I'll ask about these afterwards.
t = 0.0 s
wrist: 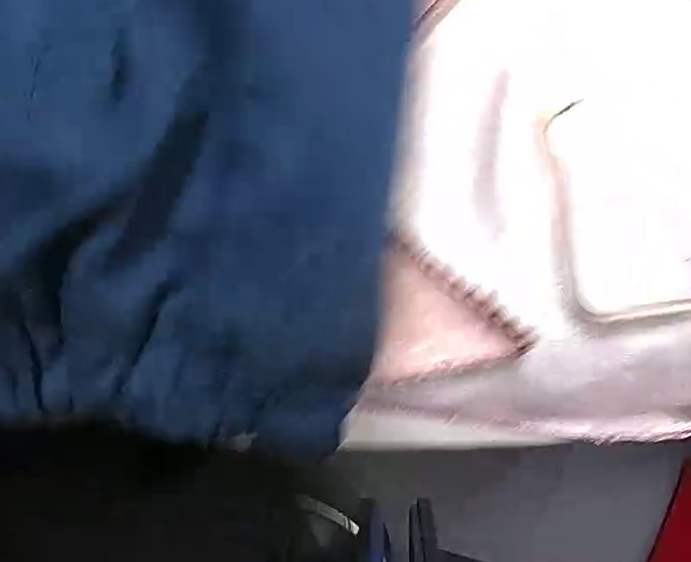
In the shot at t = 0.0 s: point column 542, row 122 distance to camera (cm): 13
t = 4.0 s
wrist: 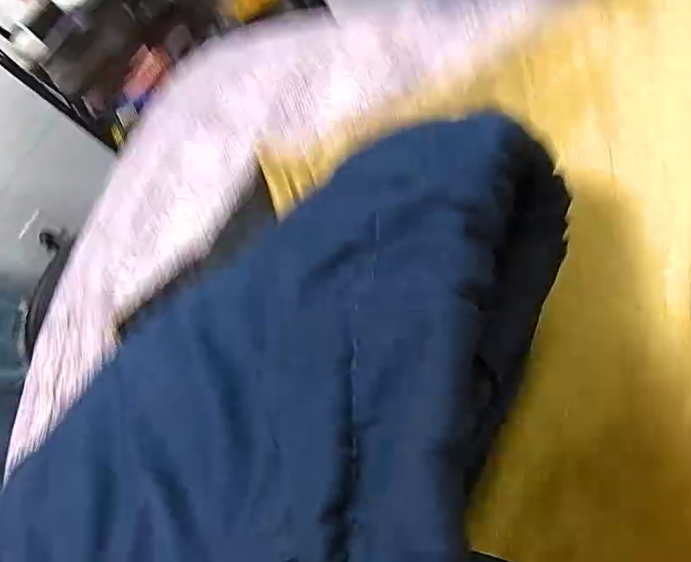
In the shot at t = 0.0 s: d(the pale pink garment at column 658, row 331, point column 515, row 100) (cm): 7
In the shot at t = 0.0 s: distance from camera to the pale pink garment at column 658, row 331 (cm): 13
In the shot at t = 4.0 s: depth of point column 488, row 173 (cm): 12
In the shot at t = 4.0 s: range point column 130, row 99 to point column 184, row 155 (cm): 24
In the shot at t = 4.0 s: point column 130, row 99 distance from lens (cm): 57
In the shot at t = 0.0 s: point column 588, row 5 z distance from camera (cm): 13
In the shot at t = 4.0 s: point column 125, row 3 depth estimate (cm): 52
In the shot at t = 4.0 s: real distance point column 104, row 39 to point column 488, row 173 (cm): 57
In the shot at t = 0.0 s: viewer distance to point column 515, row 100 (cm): 13
